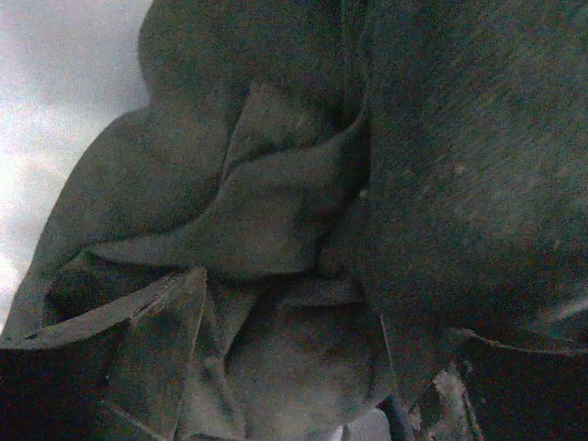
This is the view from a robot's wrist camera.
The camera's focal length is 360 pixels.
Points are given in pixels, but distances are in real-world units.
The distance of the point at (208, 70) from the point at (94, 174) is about 6 cm.
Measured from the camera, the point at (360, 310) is 14 cm away.
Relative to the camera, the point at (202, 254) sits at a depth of 14 cm.
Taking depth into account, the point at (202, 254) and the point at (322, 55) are 9 cm apart.
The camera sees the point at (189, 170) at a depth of 14 cm.
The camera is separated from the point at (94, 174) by 14 cm.
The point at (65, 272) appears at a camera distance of 14 cm.
